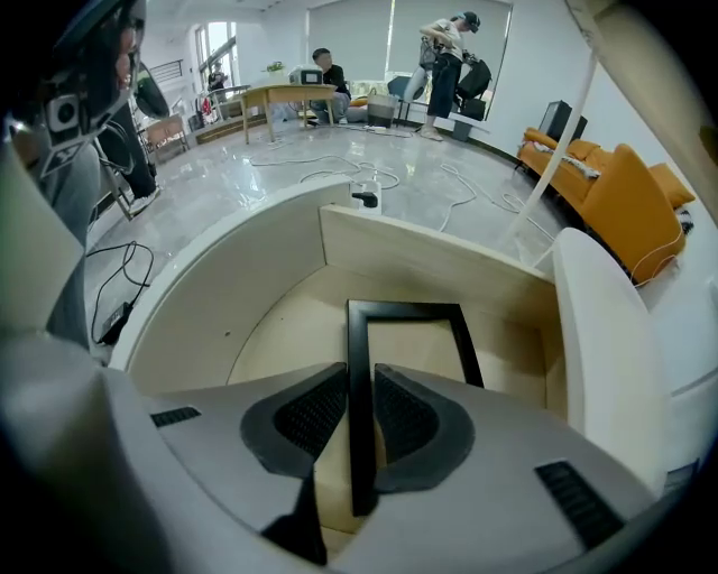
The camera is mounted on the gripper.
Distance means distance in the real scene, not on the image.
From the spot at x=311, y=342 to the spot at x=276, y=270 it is 6.8 centimetres.
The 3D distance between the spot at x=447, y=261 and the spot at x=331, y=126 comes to 237.5 centimetres.
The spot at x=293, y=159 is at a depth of 71.3 centimetres.
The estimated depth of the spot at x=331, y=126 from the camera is 160.0 centimetres.
